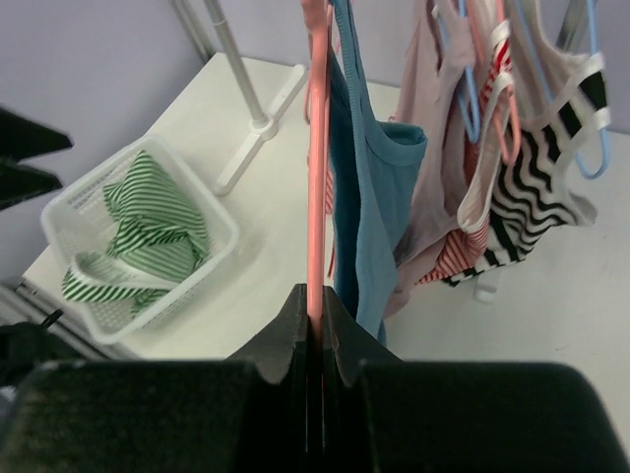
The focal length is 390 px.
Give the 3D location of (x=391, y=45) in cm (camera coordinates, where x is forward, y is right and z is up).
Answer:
(74.1, 14.0, 37.7)

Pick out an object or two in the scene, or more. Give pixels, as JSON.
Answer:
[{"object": "pink bar", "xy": [317, 158]}]

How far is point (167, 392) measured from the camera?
3.2 centimetres

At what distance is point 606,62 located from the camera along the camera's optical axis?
580 millimetres

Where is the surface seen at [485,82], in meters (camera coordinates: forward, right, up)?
(0.330, 0.144, 0.137)

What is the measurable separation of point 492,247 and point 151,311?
51.1 centimetres

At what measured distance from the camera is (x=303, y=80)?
2.878 ft

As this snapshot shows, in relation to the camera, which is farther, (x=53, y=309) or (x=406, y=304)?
(x=53, y=309)

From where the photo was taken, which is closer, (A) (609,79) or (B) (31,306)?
(A) (609,79)

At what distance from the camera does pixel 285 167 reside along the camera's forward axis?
772mm

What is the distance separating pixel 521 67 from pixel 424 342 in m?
0.370

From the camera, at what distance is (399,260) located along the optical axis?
1.880 ft

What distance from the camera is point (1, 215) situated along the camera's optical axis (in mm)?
751

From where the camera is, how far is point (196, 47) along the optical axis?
1.001m

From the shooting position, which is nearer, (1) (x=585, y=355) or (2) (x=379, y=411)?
(2) (x=379, y=411)

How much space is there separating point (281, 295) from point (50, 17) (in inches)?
26.18

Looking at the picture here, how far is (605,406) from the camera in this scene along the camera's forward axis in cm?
48.0

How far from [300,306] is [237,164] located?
705 mm
